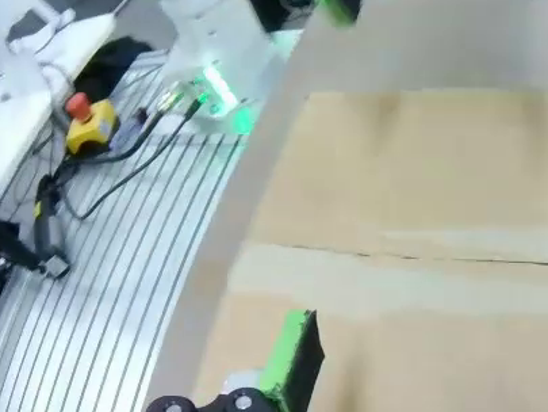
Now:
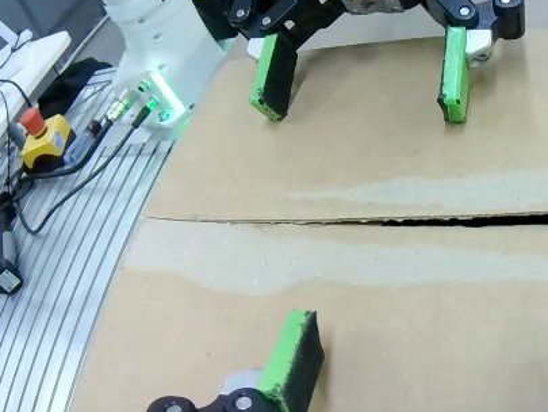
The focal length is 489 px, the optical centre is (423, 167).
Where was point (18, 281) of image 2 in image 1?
[65, 266]
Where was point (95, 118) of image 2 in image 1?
[141, 105]
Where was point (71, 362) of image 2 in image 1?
[123, 348]
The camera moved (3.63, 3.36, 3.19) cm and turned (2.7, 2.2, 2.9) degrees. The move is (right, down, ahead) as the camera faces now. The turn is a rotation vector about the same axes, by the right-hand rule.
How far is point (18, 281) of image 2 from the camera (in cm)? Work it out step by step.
Match in image 1: (65, 266)
Lens distortion: too large to triangulate
Depth ≈ 48.2 cm
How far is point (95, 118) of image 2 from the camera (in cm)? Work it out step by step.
Match in image 1: (141, 105)
Lens distortion: too large to triangulate
Depth ≈ 70.0 cm
